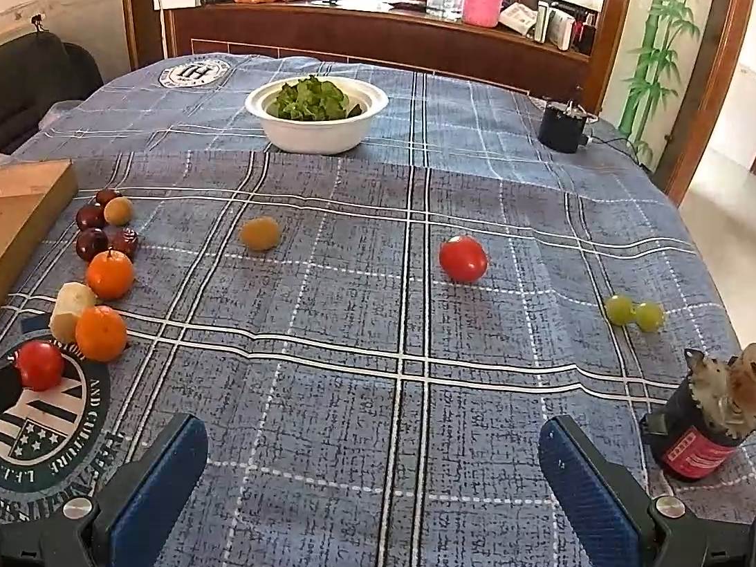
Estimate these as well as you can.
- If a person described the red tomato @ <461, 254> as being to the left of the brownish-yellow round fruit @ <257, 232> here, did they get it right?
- No.
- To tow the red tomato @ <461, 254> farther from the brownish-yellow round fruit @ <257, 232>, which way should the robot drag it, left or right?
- Right.
